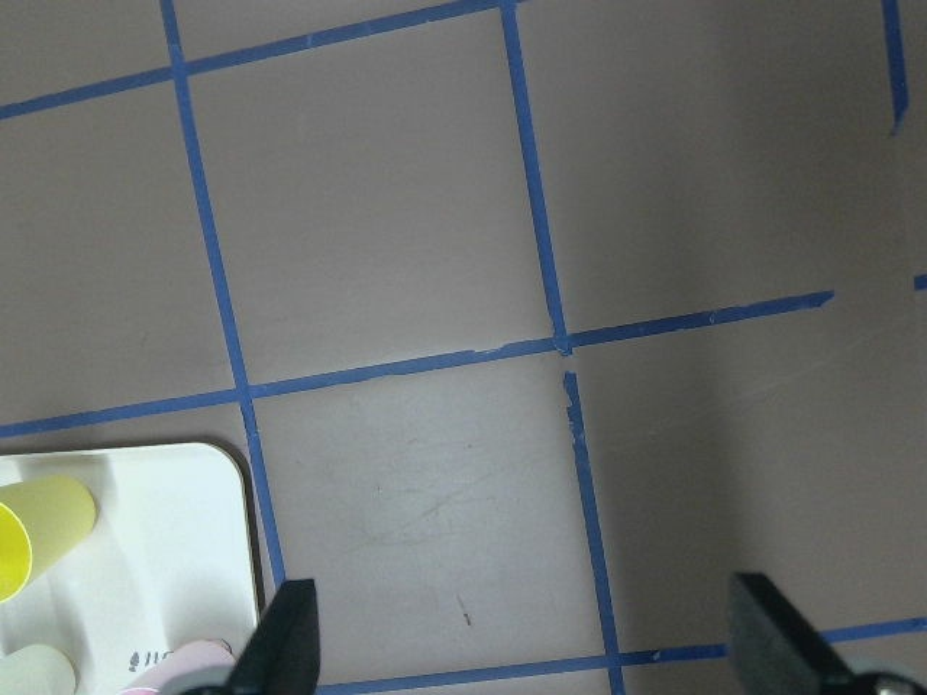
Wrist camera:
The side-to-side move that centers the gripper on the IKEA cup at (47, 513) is 12.2 inches to the left.
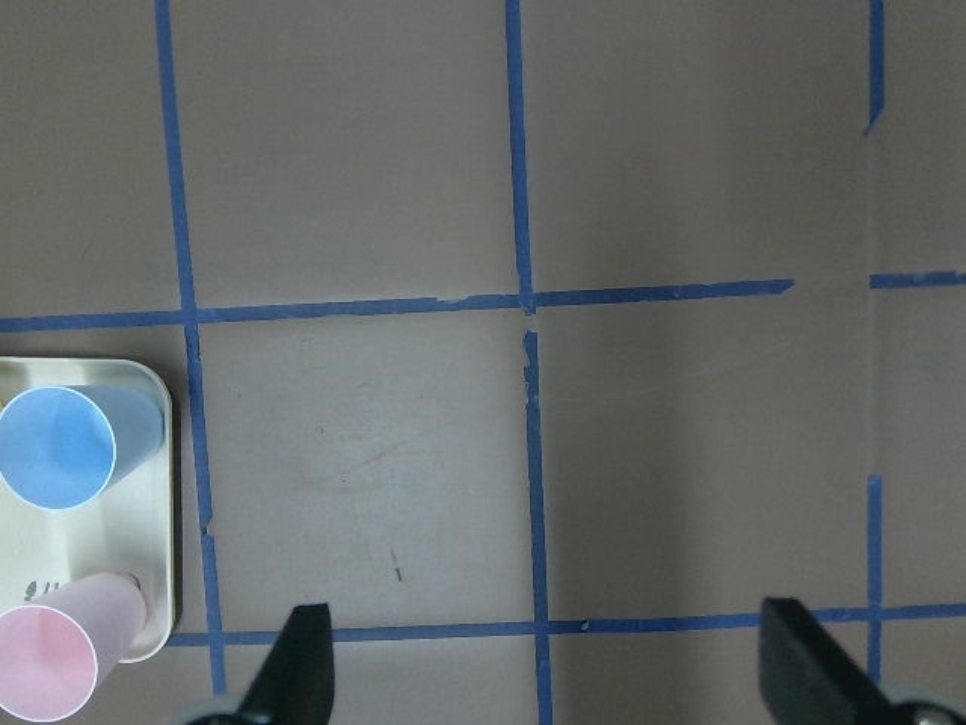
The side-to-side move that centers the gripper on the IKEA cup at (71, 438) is 11.8 inches to the left.
